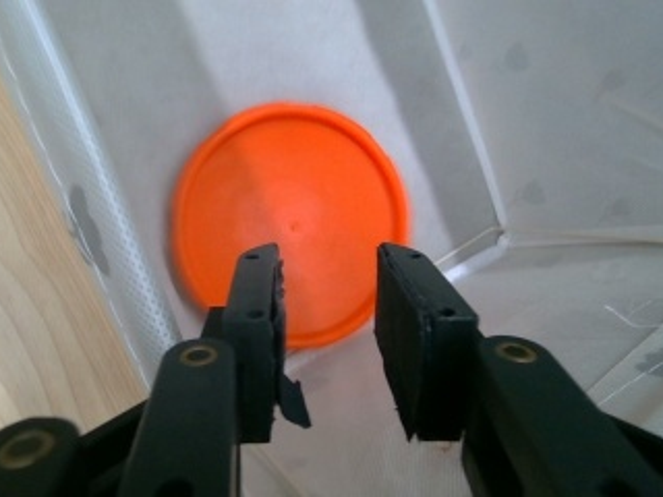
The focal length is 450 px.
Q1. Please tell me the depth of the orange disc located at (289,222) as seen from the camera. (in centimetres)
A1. 29 centimetres

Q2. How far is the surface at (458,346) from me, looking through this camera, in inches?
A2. 3 inches

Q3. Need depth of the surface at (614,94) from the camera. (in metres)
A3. 0.27 metres

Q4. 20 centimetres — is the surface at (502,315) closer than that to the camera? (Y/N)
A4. N

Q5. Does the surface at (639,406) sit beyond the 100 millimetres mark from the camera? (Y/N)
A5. Y

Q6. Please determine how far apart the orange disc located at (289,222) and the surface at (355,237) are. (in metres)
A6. 0.05 metres

